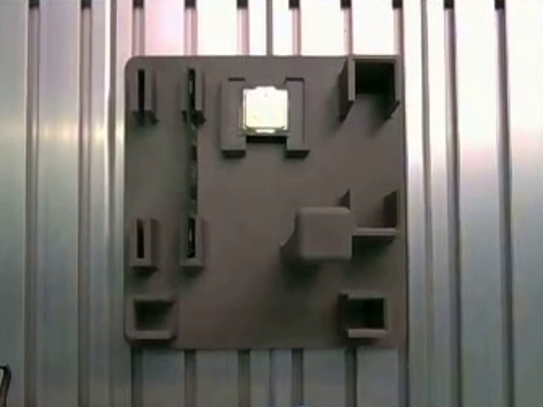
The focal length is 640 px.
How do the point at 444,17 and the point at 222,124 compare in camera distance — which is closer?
the point at 222,124

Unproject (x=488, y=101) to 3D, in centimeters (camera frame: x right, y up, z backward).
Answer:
(16.6, 7.7, -50.3)

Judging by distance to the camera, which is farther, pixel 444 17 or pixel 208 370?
pixel 444 17

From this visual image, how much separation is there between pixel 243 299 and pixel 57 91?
0.690ft

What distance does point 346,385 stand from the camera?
46.6 cm

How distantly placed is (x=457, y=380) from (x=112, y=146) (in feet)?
1.023

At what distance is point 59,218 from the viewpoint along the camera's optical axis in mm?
478

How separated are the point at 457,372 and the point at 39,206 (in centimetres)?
33.6

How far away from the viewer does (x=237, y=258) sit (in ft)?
1.536

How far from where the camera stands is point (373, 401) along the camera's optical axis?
462mm

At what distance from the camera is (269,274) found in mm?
468

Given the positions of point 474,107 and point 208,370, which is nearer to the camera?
point 208,370

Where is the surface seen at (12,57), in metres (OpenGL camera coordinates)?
(-0.196, 0.109, -0.496)

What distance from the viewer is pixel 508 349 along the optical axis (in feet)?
1.550

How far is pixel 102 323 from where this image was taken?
1.529 feet

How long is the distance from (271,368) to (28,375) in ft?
0.589

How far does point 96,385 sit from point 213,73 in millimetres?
245

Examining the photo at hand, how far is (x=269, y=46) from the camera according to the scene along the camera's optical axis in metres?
0.503

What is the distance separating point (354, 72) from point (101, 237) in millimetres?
220

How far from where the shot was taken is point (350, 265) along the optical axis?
47.2cm

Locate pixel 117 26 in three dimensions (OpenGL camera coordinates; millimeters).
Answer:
(-117, 132, -501)
